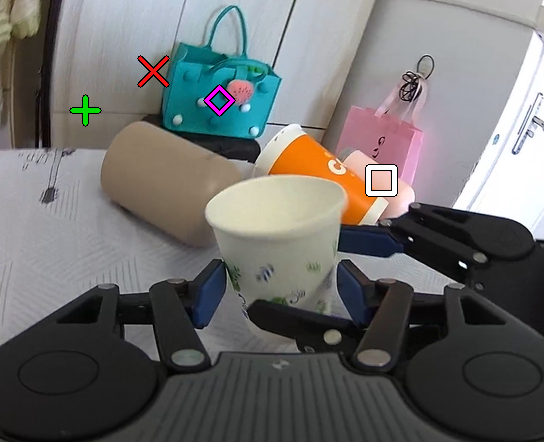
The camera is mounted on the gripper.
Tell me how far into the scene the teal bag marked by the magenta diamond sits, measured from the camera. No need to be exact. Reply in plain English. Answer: The camera sees the teal bag marked by the magenta diamond at a depth of 30 inches.
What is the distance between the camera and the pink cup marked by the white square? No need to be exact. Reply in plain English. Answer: The pink cup marked by the white square lies at roughly 15 inches from the camera.
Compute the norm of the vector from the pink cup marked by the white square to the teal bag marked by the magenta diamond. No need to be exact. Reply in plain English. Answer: Between the pink cup marked by the white square and the teal bag marked by the magenta diamond, the distance is 21 inches.
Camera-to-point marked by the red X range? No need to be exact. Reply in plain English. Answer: From where the picture was taken, the point marked by the red X is about 32 inches away.
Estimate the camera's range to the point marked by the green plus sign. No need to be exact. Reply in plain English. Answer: The estimated depth of the point marked by the green plus sign from the camera is 30 inches.
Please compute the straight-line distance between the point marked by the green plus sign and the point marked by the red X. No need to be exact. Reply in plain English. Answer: The 3D distance between the point marked by the green plus sign and the point marked by the red X comes to 9 inches.
